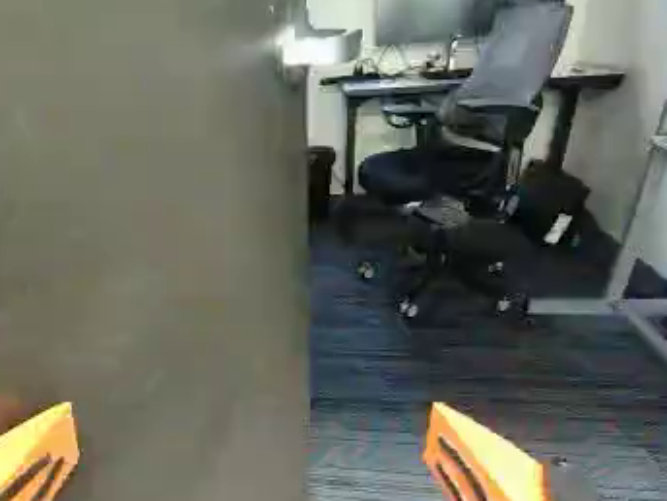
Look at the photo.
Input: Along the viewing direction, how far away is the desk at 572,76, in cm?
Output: Close to 254.0 centimeters.
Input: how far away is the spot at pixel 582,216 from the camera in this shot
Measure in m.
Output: I'd estimate 2.674 meters.
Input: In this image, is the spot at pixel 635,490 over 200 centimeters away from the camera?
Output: nope
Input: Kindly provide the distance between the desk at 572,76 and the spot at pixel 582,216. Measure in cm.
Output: Around 67.4 centimeters, point to point.
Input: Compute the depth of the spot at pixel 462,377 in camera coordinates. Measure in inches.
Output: The spot at pixel 462,377 sits about 61.2 inches away.
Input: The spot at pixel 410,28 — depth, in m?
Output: The camera is 2.695 meters from the spot at pixel 410,28.
